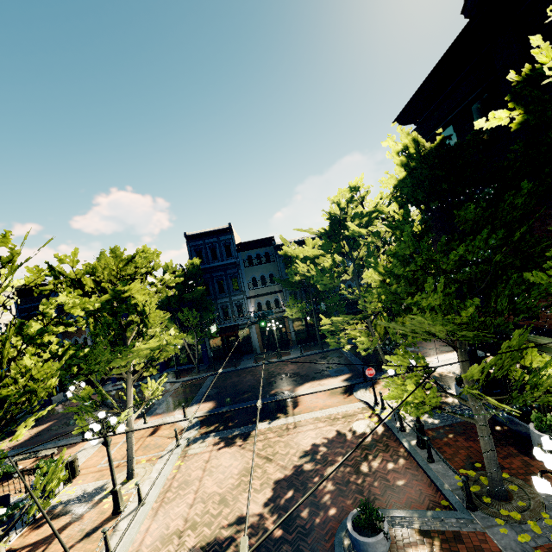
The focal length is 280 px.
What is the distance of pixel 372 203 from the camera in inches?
520

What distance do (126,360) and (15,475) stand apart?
8.37 meters

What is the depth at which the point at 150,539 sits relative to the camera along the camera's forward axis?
29.1ft

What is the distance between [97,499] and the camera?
36.5 ft

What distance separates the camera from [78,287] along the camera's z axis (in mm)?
10242

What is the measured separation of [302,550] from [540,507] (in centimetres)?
637

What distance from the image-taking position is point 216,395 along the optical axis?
20359 mm

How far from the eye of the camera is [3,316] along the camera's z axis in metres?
31.7

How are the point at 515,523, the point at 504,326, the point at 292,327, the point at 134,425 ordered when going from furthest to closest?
the point at 292,327
the point at 134,425
the point at 515,523
the point at 504,326

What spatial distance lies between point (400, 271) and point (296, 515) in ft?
27.1

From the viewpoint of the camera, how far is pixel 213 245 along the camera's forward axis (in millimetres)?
30516

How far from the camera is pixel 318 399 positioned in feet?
53.5

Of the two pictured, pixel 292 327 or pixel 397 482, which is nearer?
pixel 397 482

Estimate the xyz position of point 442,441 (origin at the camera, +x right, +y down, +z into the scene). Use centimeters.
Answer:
(635, 629, 1051)

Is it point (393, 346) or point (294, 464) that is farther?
point (393, 346)

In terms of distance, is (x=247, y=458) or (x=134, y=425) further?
(x=134, y=425)

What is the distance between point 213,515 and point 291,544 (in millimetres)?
3043

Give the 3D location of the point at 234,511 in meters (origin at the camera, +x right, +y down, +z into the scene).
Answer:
(-1.42, 7.96, 9.34)

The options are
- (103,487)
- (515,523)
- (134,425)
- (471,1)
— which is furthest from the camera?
(134,425)

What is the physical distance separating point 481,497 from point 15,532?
1568 centimetres

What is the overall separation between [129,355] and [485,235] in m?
13.5

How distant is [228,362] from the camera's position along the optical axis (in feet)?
93.6

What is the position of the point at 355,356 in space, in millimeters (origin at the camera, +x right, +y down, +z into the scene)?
(6558, 6629, 22688)
